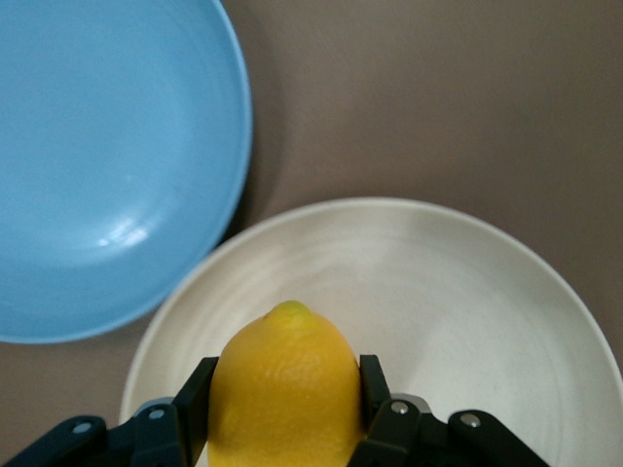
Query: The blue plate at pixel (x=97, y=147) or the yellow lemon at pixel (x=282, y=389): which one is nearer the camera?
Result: yellow lemon
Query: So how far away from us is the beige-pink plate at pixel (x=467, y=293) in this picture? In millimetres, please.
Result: 181
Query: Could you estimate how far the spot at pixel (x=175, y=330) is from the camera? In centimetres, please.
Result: 16.3
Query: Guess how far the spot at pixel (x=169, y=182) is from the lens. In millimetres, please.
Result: 181
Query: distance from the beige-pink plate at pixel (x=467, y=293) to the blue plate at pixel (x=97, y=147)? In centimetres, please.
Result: 19.3
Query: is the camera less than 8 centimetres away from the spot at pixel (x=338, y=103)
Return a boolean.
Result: False
